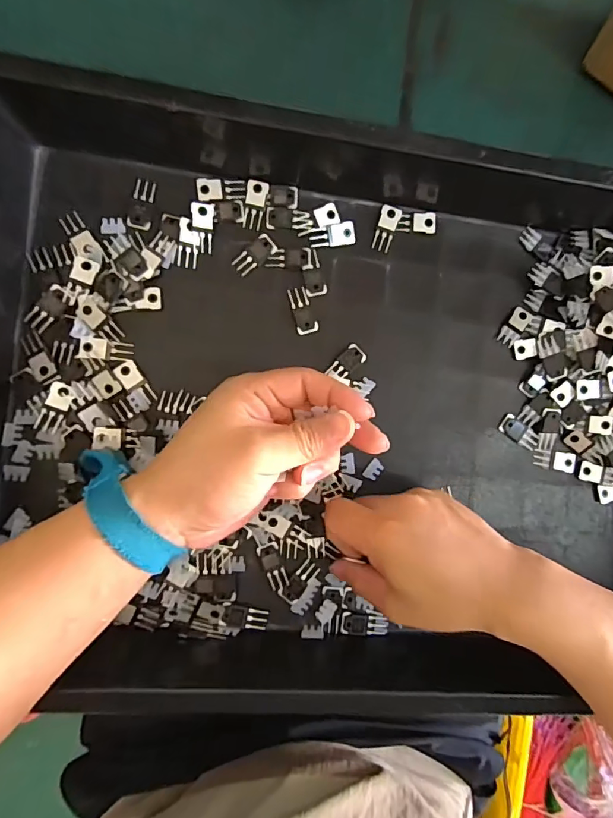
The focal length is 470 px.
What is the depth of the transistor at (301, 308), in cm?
35.7
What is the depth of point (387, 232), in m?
0.36
